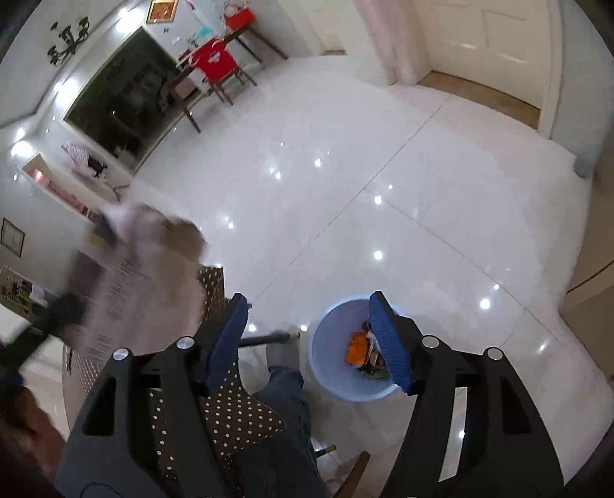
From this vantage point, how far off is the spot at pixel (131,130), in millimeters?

3913 mm

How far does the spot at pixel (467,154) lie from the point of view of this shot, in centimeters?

81.9 cm

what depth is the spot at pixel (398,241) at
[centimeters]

81.6 cm

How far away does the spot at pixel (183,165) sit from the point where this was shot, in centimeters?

218.9 cm

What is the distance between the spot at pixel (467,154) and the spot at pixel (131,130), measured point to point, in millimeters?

6011 mm

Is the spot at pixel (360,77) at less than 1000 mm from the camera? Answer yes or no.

no

